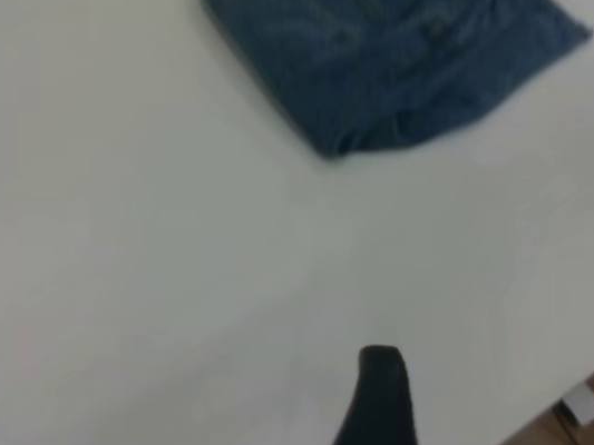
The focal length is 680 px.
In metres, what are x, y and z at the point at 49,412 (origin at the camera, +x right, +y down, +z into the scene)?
(-0.149, 0.115, 0.415)

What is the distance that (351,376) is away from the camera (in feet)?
1.398

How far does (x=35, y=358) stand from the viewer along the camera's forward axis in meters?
0.434

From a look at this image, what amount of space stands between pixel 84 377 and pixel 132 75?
26.0cm

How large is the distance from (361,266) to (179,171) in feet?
0.510

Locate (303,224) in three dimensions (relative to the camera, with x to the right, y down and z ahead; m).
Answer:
(0.005, 0.001, 0.490)

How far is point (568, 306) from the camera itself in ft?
1.490

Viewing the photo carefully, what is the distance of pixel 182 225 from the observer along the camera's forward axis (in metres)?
0.489

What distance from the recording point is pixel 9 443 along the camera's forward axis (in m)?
0.405

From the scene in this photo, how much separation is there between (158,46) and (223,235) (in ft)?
0.655

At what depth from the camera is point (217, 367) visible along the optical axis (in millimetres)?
430

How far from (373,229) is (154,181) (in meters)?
0.166

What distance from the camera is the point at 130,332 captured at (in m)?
0.443

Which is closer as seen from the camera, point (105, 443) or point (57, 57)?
point (105, 443)

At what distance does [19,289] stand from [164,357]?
0.111m

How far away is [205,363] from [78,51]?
304 mm

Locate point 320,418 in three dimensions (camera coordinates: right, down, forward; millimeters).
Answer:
(14, 120, 411)

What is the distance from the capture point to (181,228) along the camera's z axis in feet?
1.599

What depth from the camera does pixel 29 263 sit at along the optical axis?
0.472 meters

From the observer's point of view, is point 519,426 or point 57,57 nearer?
point 519,426

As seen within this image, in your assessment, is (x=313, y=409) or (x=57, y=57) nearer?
(x=313, y=409)
